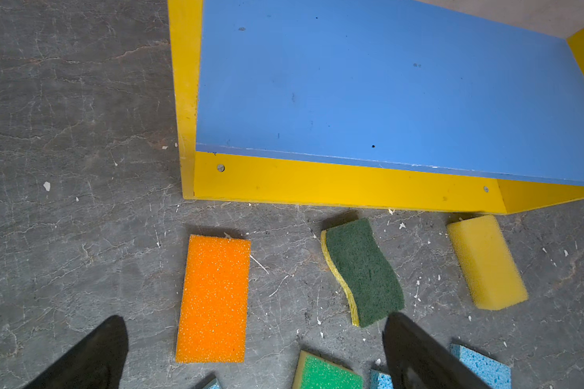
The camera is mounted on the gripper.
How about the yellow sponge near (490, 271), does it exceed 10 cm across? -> No.
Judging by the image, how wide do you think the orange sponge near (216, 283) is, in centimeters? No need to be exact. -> 7 cm or so.
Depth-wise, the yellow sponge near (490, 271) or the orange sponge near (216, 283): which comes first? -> Should be the orange sponge.
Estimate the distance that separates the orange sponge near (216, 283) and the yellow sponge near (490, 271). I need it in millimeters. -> 369 mm
